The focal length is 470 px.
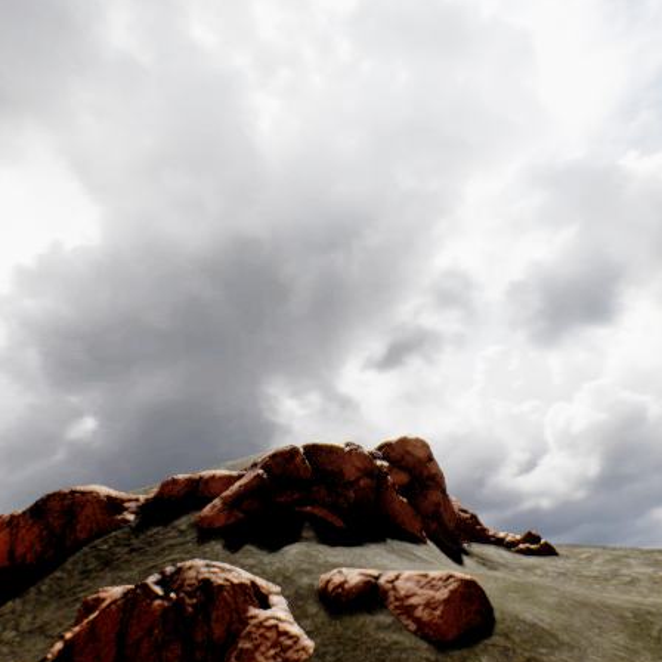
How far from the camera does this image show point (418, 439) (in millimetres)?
35119

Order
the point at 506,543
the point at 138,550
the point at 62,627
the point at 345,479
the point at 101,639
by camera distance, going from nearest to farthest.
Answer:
the point at 101,639 < the point at 62,627 < the point at 138,550 < the point at 345,479 < the point at 506,543

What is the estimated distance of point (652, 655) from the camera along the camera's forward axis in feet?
41.4

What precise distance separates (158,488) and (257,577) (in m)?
13.7

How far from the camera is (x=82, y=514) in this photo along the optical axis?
23690mm

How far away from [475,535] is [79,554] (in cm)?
2568

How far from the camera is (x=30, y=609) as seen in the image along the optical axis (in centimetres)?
1775

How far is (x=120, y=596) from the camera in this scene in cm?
1449

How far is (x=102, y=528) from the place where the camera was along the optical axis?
23485mm

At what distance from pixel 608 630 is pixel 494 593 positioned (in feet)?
10.3

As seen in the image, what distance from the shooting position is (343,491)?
2369 centimetres

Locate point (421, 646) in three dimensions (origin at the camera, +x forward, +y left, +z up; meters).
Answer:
(12.06, -2.28, -8.23)

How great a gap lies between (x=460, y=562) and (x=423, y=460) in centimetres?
1003

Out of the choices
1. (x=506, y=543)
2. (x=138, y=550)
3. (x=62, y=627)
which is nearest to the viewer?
(x=62, y=627)

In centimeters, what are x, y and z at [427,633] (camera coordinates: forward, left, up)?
(1243, -250, -813)

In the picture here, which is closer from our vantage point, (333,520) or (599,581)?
(333,520)

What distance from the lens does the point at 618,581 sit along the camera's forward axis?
2500 centimetres

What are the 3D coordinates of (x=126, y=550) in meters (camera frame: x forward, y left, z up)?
(20.72, 9.15, -10.11)

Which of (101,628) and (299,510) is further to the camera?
(299,510)

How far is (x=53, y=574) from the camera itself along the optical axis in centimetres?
2002

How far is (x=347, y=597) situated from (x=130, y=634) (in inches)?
246

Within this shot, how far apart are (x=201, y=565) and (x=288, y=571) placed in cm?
309

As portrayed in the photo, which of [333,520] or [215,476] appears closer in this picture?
[333,520]
